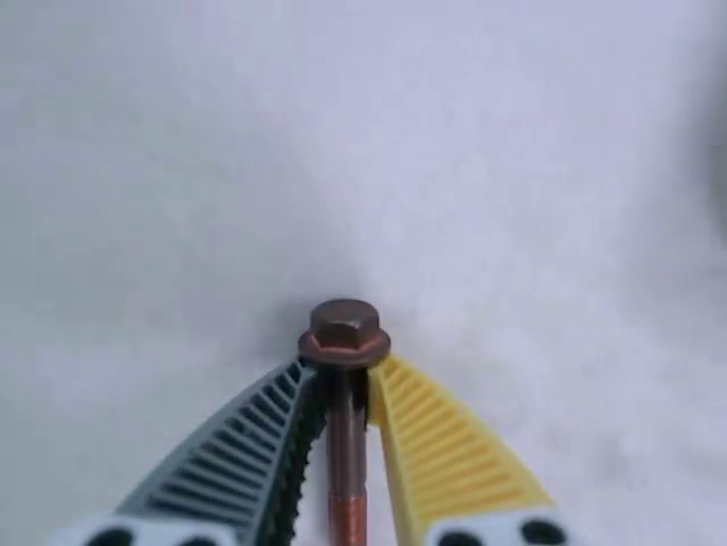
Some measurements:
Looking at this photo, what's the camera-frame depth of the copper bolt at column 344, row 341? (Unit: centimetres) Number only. 11.9
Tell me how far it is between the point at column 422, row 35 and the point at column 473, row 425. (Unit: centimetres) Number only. 8.7
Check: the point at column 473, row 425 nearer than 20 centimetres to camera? yes
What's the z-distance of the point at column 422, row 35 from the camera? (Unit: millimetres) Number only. 119
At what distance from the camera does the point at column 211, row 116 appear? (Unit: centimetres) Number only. 12.4
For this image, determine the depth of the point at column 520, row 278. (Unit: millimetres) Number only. 134
